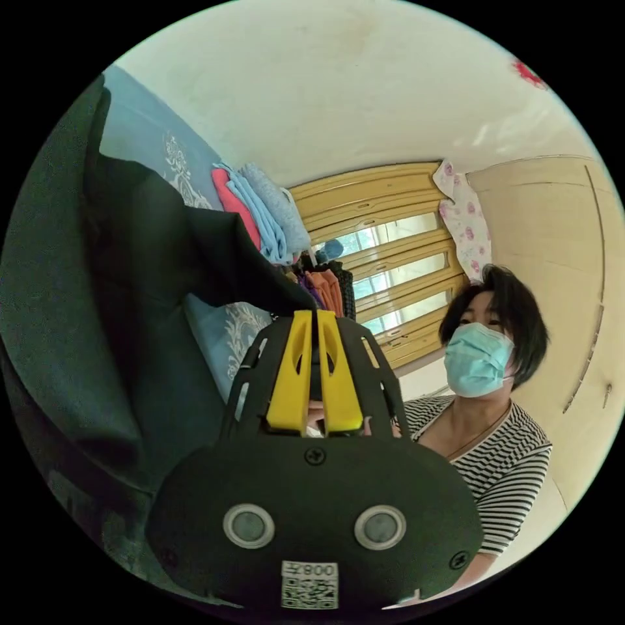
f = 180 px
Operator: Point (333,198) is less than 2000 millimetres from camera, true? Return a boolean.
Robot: True
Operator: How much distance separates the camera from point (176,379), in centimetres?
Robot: Roughly 13.1 centimetres.
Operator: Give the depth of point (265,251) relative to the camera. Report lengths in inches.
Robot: Roughly 16.9 inches.
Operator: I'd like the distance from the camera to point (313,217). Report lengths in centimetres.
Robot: Roughly 102.6 centimetres.
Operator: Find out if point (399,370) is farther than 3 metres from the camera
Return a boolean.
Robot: False
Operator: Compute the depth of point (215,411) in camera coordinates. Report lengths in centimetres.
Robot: Roughly 16.4 centimetres.
